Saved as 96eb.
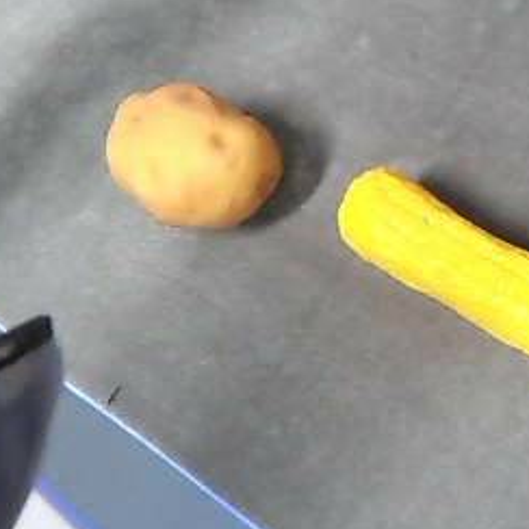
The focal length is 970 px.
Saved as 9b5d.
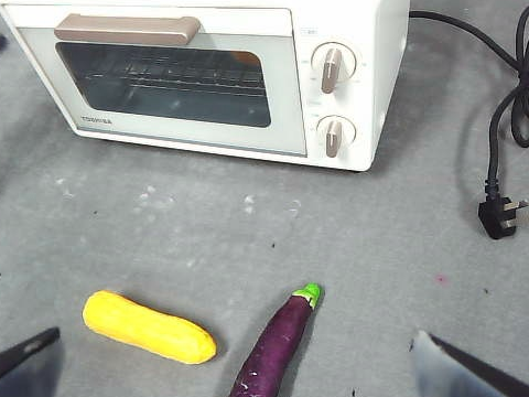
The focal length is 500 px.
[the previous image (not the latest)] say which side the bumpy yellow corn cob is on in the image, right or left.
right
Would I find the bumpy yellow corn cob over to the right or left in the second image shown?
left
